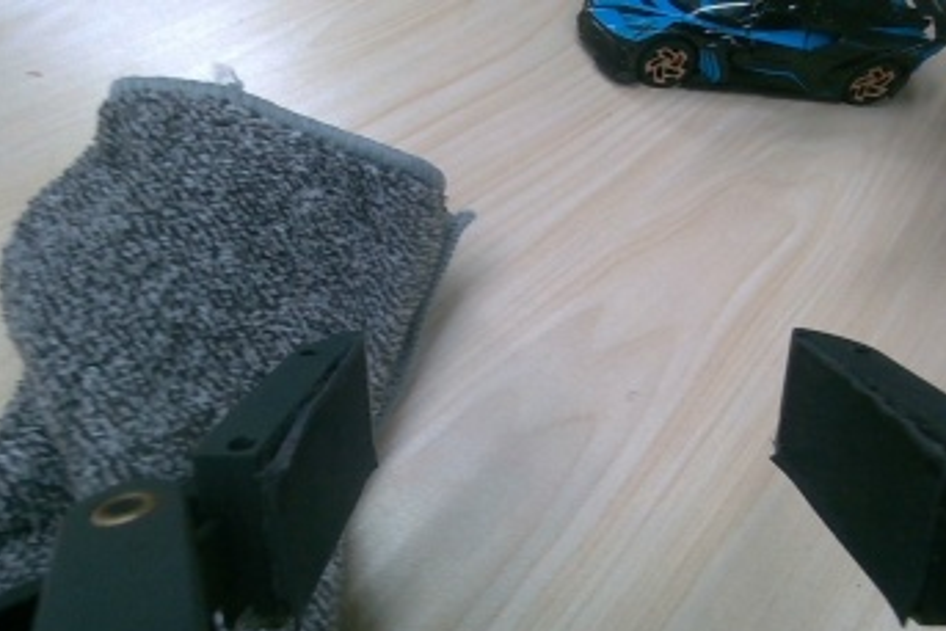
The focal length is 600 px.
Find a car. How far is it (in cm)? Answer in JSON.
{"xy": [826, 48], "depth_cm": 23.8}
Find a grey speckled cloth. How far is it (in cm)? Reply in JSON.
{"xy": [241, 232], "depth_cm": 13.4}
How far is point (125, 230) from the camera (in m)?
0.125
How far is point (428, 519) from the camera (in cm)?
15.3
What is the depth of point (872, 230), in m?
0.221
